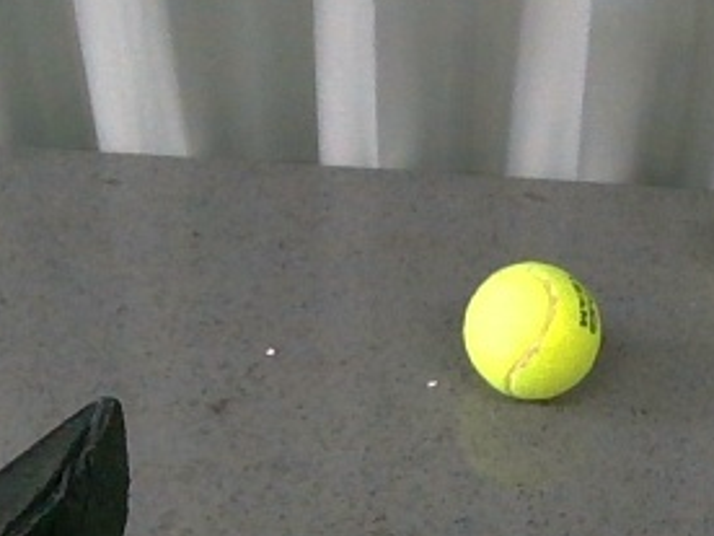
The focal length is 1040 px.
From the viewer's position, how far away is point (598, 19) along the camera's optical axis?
2.070ft

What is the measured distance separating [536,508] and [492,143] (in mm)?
324

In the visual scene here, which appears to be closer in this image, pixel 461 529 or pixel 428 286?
pixel 461 529

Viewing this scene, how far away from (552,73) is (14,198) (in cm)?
35.6

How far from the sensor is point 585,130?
682mm

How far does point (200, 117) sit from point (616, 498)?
0.40 m

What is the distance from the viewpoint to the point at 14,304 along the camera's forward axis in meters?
0.58

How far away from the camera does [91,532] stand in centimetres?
9.4

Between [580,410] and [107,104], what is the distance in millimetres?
395

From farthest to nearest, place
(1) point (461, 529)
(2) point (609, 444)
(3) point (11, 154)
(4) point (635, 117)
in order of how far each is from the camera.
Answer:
1. (3) point (11, 154)
2. (4) point (635, 117)
3. (2) point (609, 444)
4. (1) point (461, 529)

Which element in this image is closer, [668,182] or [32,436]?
[32,436]

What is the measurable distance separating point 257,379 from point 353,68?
243 mm

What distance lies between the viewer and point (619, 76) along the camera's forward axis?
66.0cm

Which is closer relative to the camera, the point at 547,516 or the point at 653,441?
the point at 547,516

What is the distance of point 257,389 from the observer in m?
0.52

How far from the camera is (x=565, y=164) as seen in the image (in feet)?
2.30

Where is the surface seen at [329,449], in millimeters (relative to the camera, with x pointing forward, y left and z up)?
(487, 12, -84)

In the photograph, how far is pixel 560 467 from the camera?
47.6 cm

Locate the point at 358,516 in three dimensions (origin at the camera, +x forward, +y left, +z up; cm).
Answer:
(45.3, -0.1, -10.7)

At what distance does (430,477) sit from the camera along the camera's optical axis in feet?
1.55

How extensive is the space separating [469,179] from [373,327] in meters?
0.18

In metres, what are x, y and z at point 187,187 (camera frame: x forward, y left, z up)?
(0.696, 0.111, 0.054)

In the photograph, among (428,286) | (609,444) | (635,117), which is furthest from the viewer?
(635,117)
